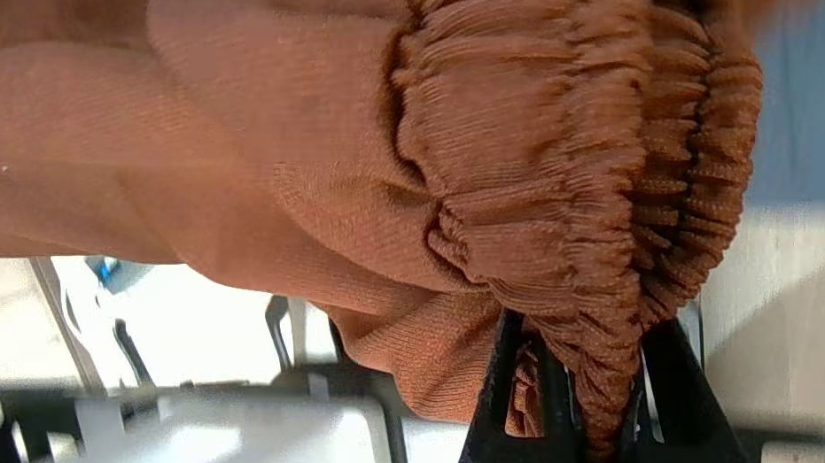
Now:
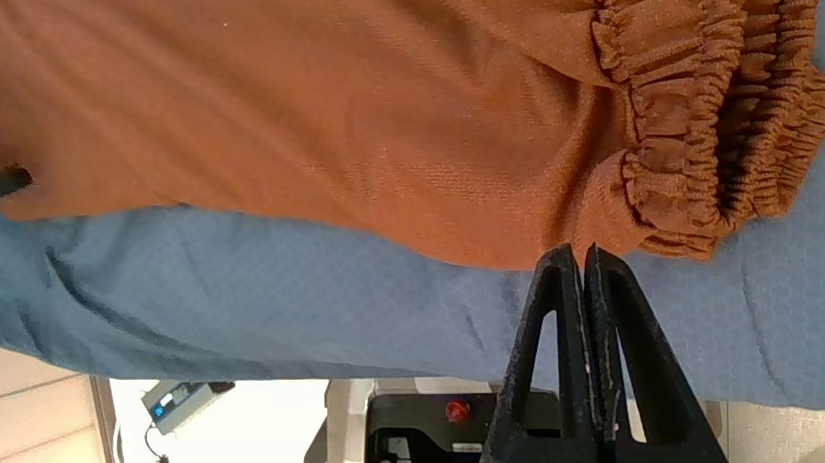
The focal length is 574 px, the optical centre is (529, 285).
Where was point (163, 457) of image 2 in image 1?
[119, 320]
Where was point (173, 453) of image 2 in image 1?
[128, 315]
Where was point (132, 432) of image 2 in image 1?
[80, 294]
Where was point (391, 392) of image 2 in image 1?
hidden
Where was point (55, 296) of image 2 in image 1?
out of view
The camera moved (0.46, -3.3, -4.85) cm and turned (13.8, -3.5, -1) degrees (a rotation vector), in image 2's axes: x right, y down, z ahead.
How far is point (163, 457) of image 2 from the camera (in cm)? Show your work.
Same point in image 1: (119, 320)
Lens distortion: small
With the camera's turn undone = (119, 320) rotated by (-13.8, 3.5, 1) degrees = (152, 452)
Shift in x = 152 - 163 = -11 px
Pixels from centre = 152 - 529 = -377 px
Depth = (focal length · move right - pixels from centre · move ahead) / shift = (574 · 0.46 - (-377) · (-4.85)) / (-11) = (264.04 - 1828.45) / (-11) = -1564.41 / (-11) = 142.2 cm
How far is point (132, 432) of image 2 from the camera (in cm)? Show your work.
Same point in image 1: (80, 294)
Lens distortion: small
With the camera's turn undone = (80, 294) rotated by (-13.8, 3.5, 1) degrees = (120, 424)
Shift in x = 120 - 132 = -12 px
Pixels from centre = 120 - 529 = -409 px
Depth = (focal length · move right - pixels from centre · move ahead) / shift = (574 · 0.46 - (-409) · (-4.85)) / (-12) = (264.04 - 1983.65) / (-12) = -1719.61 / (-12) = 143.3 cm
